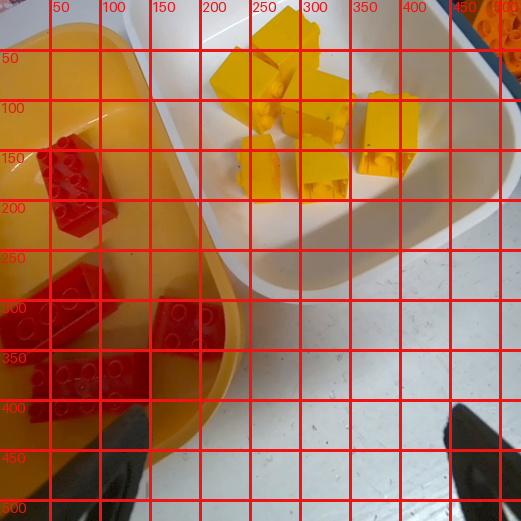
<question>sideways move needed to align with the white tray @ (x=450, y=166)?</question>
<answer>right 0.102 meters</answer>
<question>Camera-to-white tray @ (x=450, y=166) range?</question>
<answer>0.200 meters</answer>
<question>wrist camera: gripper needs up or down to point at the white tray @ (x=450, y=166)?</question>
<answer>up</answer>
